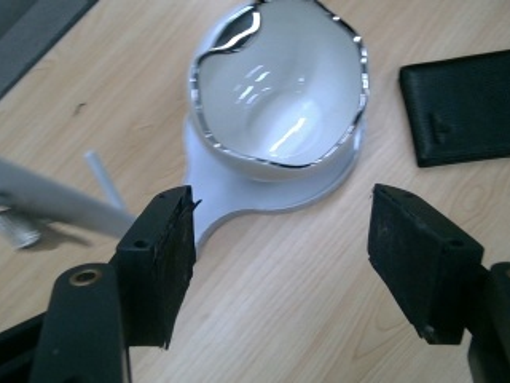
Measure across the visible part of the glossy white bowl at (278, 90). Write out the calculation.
Real span ≈ 12.5 cm
Edge pixels: (190, 90), (367, 90)
Apparent span = 367 − 190 = 177 px
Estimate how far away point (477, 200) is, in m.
0.28
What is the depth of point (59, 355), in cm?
5.1
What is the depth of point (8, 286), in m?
0.34
